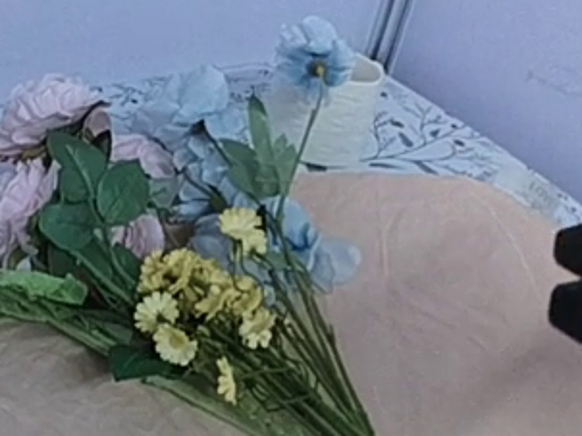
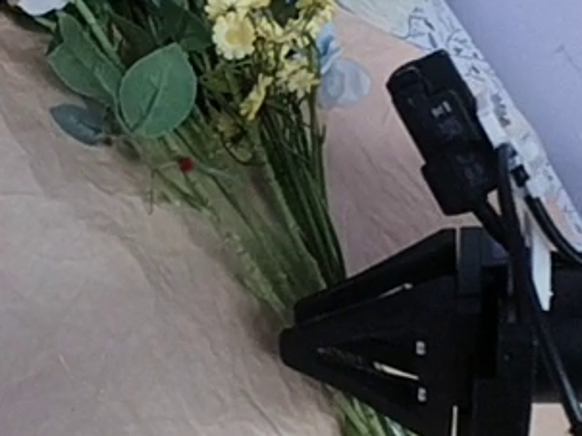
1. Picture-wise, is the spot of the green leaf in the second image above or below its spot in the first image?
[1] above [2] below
1
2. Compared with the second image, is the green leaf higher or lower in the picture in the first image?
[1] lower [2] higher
1
